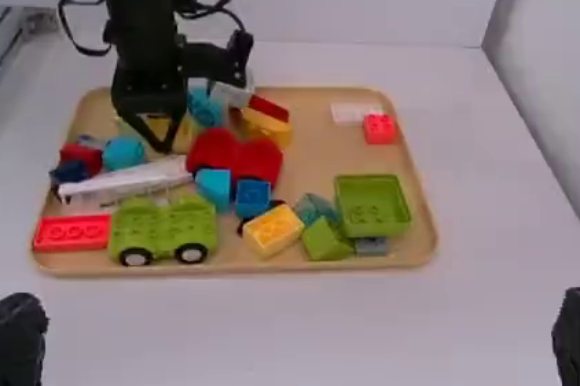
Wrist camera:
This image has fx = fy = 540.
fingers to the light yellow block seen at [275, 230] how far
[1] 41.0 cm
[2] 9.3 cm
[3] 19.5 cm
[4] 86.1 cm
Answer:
1
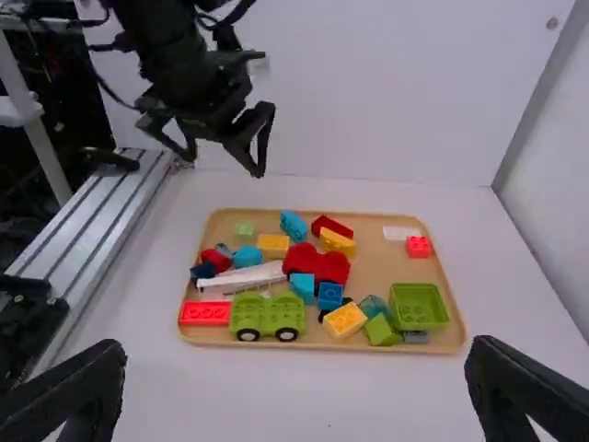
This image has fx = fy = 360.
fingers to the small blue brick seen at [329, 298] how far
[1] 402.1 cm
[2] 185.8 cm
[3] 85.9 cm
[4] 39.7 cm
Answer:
4
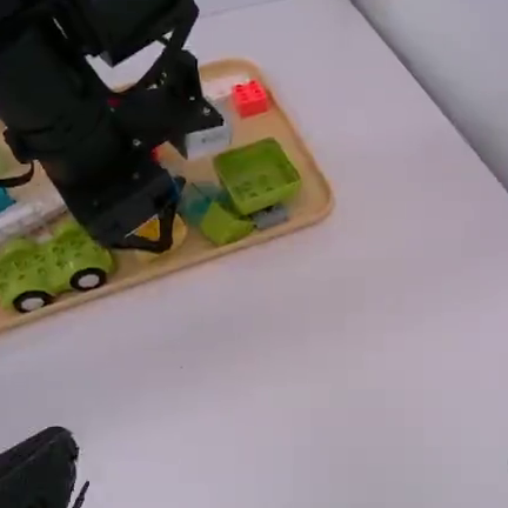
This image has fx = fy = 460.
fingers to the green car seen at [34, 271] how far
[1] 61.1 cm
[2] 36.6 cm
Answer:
2
